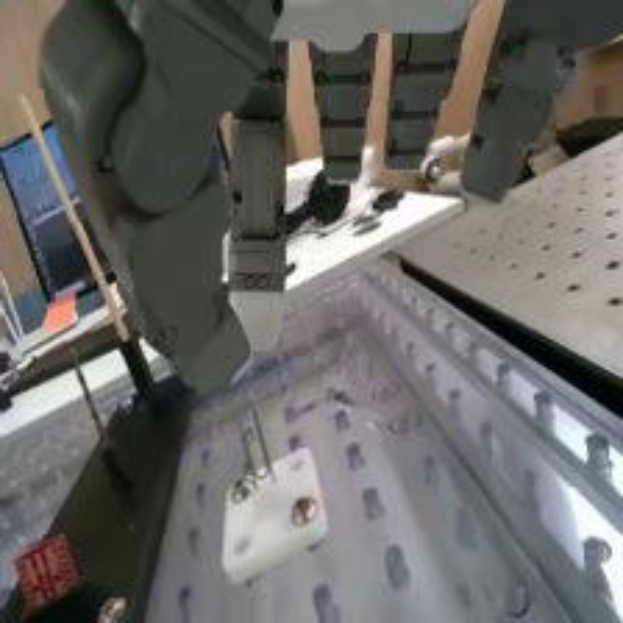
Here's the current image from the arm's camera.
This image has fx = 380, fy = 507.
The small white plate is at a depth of 5 inches.
